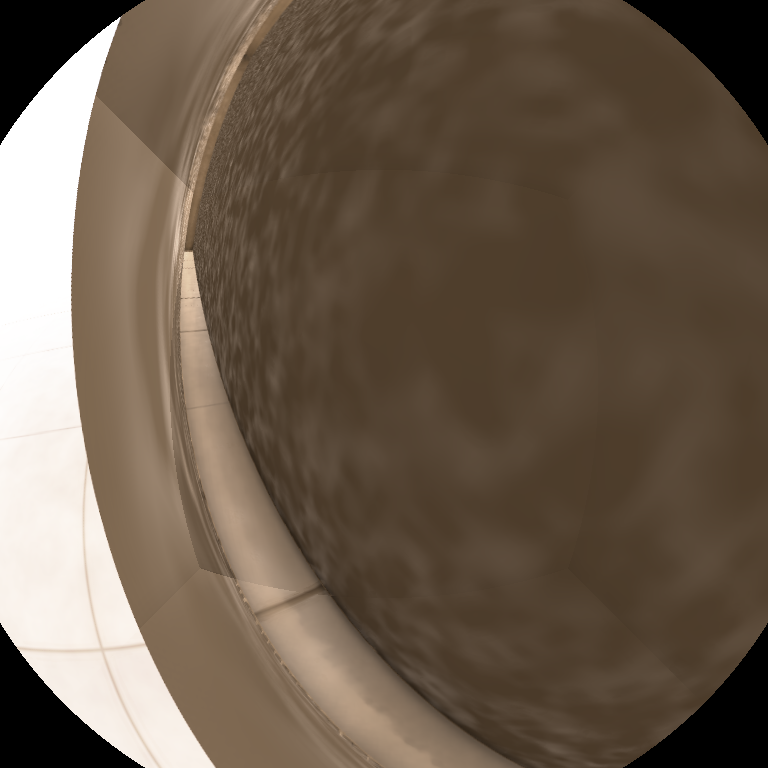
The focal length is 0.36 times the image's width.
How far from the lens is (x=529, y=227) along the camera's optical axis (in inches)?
3.53

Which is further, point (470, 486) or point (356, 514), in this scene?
point (356, 514)

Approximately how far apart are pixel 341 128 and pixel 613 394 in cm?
28.5

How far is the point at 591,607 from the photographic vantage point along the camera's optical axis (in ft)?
0.24

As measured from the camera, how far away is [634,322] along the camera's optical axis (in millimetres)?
66

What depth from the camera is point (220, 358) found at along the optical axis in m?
0.68

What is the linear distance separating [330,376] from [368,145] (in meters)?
0.19

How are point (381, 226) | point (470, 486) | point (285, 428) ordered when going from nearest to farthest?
point (470, 486) < point (381, 226) < point (285, 428)

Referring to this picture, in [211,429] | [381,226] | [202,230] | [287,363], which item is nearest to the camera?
[381,226]

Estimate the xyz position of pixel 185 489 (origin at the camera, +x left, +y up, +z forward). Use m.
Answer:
(0.068, -0.036, 0.071)

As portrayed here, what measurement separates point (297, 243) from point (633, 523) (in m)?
0.33

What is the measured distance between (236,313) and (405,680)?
0.68 metres

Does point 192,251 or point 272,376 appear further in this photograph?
point 192,251

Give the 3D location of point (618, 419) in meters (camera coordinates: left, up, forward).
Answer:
(-0.087, -0.013, 0.075)

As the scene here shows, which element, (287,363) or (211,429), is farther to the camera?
(211,429)

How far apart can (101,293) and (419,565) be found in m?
0.21

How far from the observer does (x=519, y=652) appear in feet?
0.33

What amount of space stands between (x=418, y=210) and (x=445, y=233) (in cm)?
2.6

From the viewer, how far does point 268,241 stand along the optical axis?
30.8cm

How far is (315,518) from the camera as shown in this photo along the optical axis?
0.957ft

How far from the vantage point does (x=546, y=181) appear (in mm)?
78

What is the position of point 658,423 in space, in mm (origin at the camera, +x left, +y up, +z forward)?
(-99, -14, 62)

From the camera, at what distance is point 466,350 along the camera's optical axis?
0.405 ft
